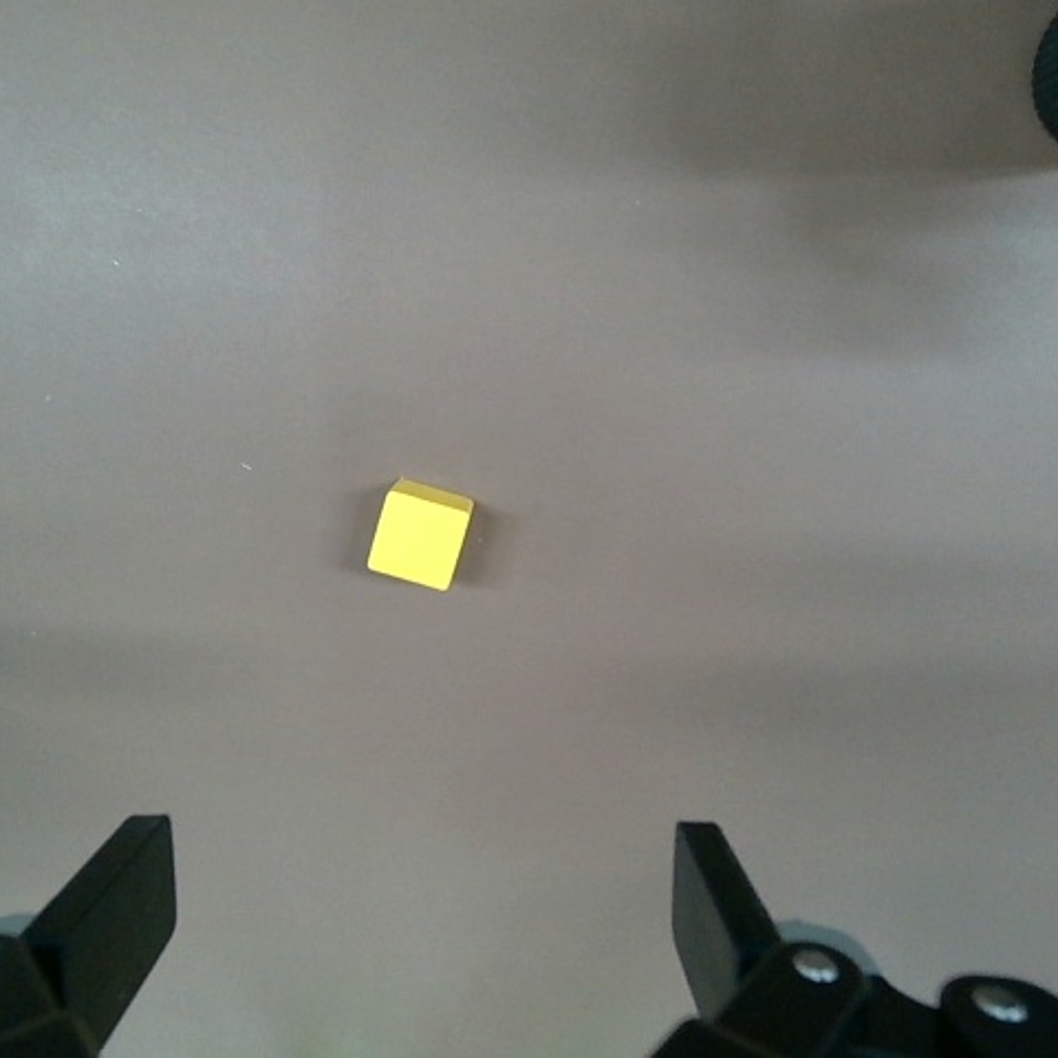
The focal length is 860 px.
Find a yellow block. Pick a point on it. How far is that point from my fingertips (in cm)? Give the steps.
Where the fingertips would meet: pixel (431, 843), depth ≈ 16.4 cm
Yellow block: pixel (422, 530), depth ≈ 49.6 cm
Forward = object depth - fingertip depth = 49.6 - 16.4 = 33.2 cm
Right of the fingertips ≈ -2.7 cm
Down from the fingertips ≈ -6.1 cm
Straight-line distance = √(forward² + right² + down²) = √(33.2² + (-2.7)² + (-6.1)²) = 33.9 cm
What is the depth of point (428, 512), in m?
0.49
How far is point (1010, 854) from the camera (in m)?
0.58
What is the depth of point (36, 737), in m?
0.58
